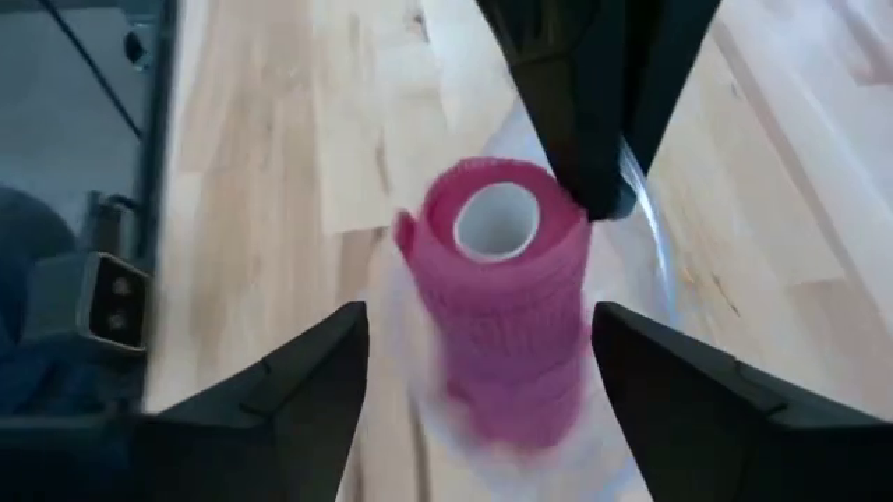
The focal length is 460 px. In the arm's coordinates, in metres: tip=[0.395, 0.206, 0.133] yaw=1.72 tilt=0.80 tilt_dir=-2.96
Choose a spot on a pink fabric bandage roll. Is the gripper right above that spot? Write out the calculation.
Pink fabric bandage roll: at (497, 285)
Going straight down, the gripper lands at: (489, 328)
Gap right in the image ≈ 0.000 m
Gap up in the image ≈ 0.002 m
Image right, in the arm's axes = (cos(yaw), sin(yaw)) = (cos(1.72), sin(1.72)) = (-0.149, 0.989)
Image up, in the arm's axes = (-sin(yaw), cos(yaw)) = (-0.989, -0.149)
Move = gap right * image right + gap up * image up = 0.000 * (-0.149, 0.989) + 0.002 * (-0.989, -0.149) = (-0.002, 0.000) m
Target = tip + move = (0.395, 0.206) + (-0.002, 0.000) = (0.393, 0.206) m
Length of the move = sqrt((-0.002)^2 + 0.000^2) = 0.002 m
Lined up (within 0.02 m)? 0.002 < 0.02, so yes
